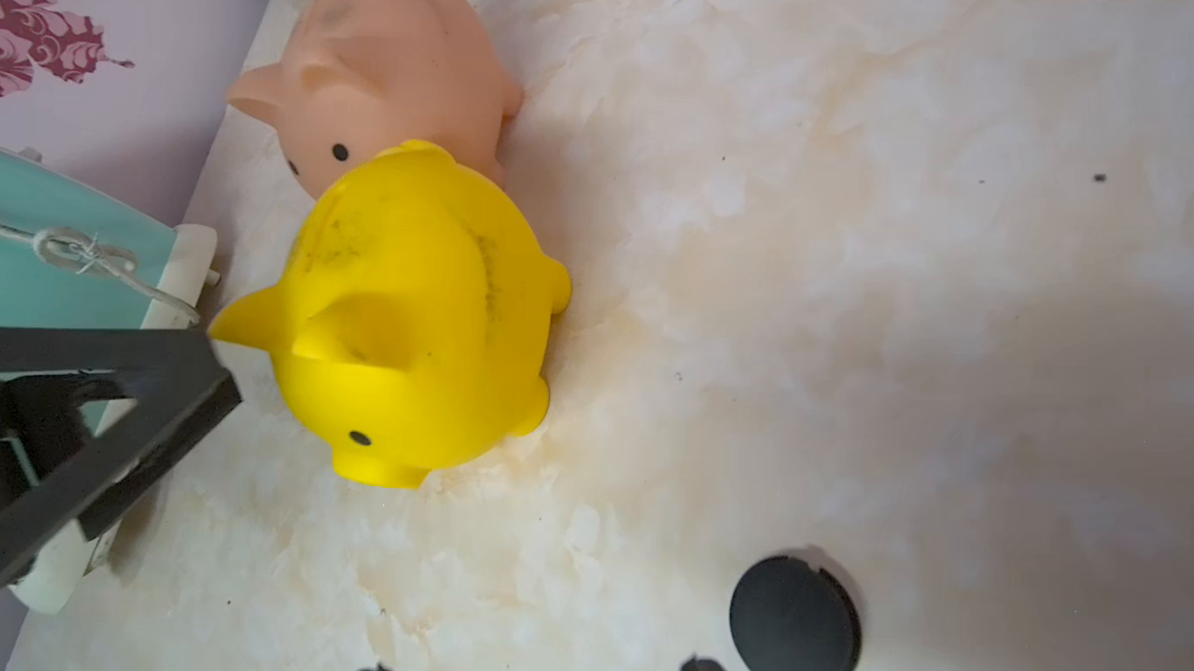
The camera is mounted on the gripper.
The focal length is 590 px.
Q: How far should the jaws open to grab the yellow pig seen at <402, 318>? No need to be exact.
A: I'd put it at 10 cm.
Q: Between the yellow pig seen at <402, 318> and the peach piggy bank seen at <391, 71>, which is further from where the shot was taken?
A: The more distant is the peach piggy bank.
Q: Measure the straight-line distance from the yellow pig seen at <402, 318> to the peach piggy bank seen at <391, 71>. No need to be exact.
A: approx 12 cm
